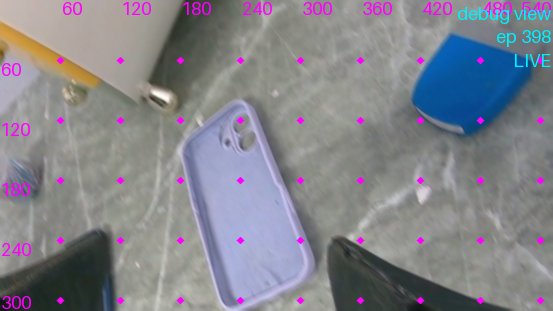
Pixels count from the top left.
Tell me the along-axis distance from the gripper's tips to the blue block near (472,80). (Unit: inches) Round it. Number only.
3

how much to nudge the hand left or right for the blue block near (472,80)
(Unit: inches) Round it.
right 5

